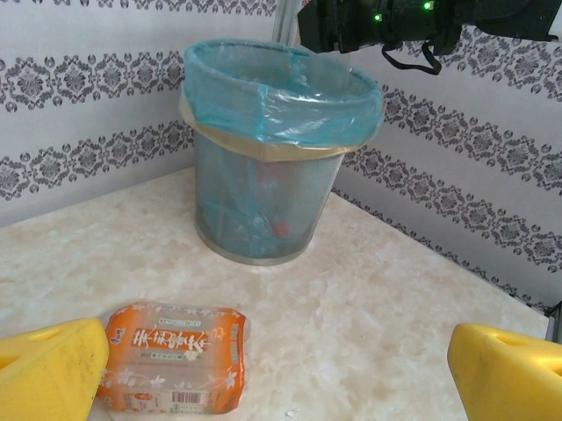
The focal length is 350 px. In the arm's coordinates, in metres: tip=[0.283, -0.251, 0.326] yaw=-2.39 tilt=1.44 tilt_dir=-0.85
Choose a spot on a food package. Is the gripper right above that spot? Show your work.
Food package: at (171, 355)
Spot straight below the gripper: below the picture
Gap right in the picture ≈ -0.059 m
Gap up in the picture ≈ 0.139 m
Picture right, in the arm's axes = (cos(yaw), sin(yaw)) = (cos(-2.39), sin(-2.39)) = (-0.731, -0.683)
Picture up, in the arm's axes = (-sin(yaw), cos(yaw)) = (0.683, -0.731)
Move = gap right × picture right + gap up × picture up = -0.059 × (-0.731, -0.683) + 0.139 × (0.683, -0.731) = (0.138, -0.061) m
Target = tip + move = (0.283, -0.251) + (0.138, -0.061) = (0.421, -0.312) m
Length of the move = √(0.138² + (-0.061)²) = 0.151 m
Lined up (within 0.02 m)? 0.151 ≥ 0.02, so no
